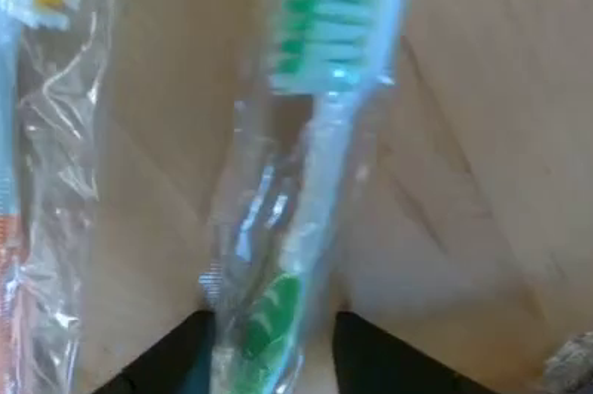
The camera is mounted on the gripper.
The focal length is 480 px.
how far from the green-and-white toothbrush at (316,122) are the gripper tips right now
5.1 centimeters
